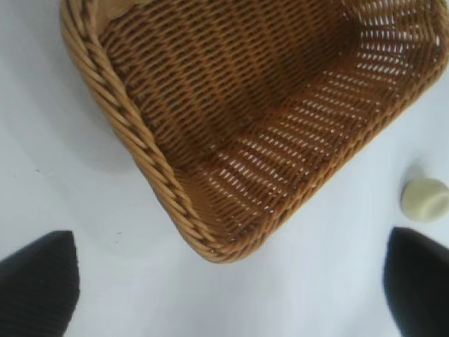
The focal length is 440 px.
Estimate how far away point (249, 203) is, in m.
0.32
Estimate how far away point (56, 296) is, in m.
0.11
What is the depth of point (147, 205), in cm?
33.8
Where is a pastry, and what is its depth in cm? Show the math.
Pixel: (426, 199)
Endpoints: (427, 178), (427, 221)
Size in the image = 221 − 178 = 43 px
True size ≈ 5.3 cm
Depth = focal length × true size / size in the image = 440 × 5.3 / 43 = 54.2 cm
